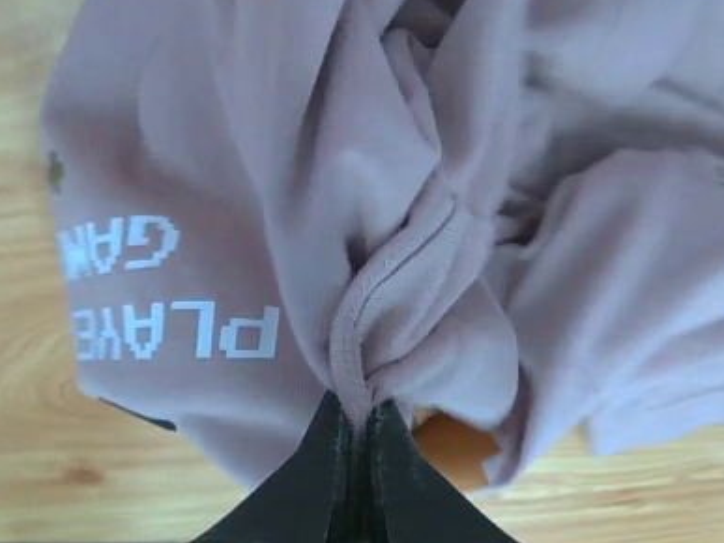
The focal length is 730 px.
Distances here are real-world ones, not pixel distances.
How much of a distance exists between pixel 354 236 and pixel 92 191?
10.3 centimetres

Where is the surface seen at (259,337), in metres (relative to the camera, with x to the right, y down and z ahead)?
(-0.027, 0.018, 0.194)

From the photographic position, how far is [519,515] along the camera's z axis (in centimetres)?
35.4

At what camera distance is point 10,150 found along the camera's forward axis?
0.225 meters

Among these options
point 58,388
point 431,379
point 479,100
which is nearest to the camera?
point 431,379

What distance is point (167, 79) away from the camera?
204 millimetres

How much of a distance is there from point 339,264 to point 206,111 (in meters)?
0.081

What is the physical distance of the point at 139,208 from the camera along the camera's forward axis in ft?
0.686

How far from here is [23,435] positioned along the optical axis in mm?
294

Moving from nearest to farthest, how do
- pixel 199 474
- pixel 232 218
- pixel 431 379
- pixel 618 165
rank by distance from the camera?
1. pixel 431 379
2. pixel 232 218
3. pixel 618 165
4. pixel 199 474

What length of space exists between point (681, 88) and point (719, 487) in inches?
8.74

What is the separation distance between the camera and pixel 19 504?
0.319 metres

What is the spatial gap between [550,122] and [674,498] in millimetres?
228

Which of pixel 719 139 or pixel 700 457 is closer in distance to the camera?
pixel 719 139

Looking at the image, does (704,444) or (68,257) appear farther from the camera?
(704,444)

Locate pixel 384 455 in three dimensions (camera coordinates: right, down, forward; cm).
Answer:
(0.3, 2.7, 10.7)

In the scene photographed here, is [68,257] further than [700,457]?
No

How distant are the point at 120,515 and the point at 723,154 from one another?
0.289 m

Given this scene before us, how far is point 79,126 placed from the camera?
0.213 metres

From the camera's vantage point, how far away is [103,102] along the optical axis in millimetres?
212

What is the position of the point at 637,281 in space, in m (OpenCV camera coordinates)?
(0.090, 0.003, 0.238)

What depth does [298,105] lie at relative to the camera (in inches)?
5.92

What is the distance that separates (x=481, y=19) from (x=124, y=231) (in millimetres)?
113
